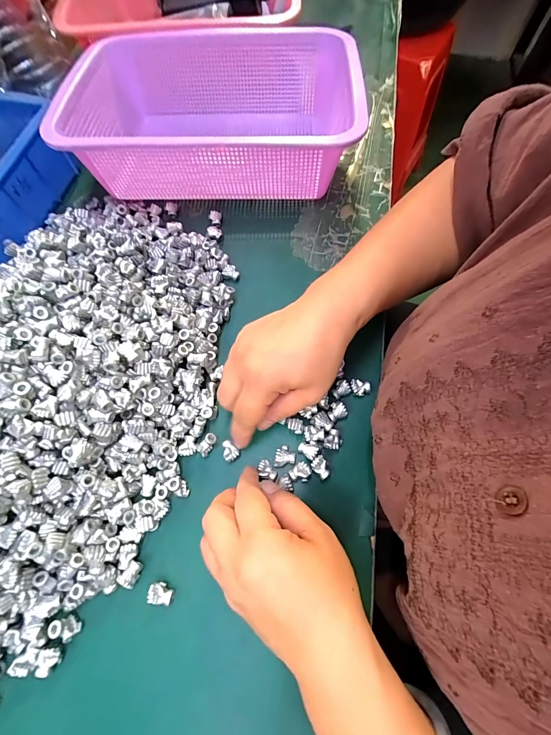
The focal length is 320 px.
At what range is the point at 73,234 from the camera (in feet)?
0.948

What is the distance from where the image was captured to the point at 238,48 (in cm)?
37.7

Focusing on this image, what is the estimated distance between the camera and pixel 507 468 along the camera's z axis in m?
0.152

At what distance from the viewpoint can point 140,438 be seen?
0.257 meters

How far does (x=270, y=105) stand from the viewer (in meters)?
0.418

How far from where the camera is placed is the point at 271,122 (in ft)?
1.411

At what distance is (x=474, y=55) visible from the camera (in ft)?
5.059

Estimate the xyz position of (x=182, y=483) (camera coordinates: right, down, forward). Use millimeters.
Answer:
(-75, 94, 261)

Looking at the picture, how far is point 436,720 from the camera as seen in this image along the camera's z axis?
0.172m

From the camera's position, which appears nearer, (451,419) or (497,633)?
(497,633)

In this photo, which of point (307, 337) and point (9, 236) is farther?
point (9, 236)

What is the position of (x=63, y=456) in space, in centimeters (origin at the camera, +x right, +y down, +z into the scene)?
(-15.9, 6.6, 24.1)

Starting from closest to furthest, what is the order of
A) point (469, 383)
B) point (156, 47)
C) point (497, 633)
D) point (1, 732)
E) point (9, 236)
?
point (497, 633) → point (469, 383) → point (1, 732) → point (9, 236) → point (156, 47)

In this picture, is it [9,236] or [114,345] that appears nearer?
[114,345]

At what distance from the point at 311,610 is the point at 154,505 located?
13.8 cm

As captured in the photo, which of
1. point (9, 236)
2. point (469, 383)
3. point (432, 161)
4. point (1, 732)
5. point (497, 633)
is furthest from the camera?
point (432, 161)

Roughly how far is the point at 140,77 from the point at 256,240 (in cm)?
25.7

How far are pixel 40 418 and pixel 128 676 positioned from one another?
187 millimetres

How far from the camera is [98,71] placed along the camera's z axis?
36.2 cm

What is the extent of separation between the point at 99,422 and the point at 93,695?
18.3 centimetres

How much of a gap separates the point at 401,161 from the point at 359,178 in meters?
1.190

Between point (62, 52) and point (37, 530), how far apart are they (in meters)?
0.561

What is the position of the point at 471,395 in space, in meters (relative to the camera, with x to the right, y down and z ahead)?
(0.103, 0.015, 0.168)
